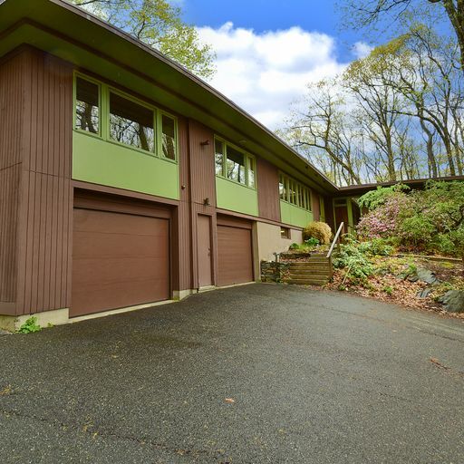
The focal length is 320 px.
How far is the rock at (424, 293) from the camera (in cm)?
838.7
